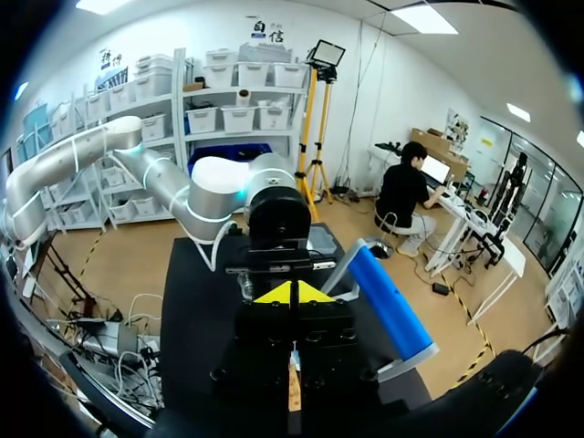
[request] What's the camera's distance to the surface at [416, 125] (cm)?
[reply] I'd estimate 259.5 cm.
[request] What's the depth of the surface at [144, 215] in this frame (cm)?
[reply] The camera is 173.5 cm from the surface at [144, 215].
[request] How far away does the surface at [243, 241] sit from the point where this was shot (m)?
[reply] About 0.754 m.
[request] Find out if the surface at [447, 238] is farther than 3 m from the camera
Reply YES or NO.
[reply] NO
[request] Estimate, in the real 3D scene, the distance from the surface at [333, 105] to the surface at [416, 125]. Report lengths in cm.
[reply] Estimated: 167.8 cm.
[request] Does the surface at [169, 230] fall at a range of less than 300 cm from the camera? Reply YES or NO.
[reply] YES
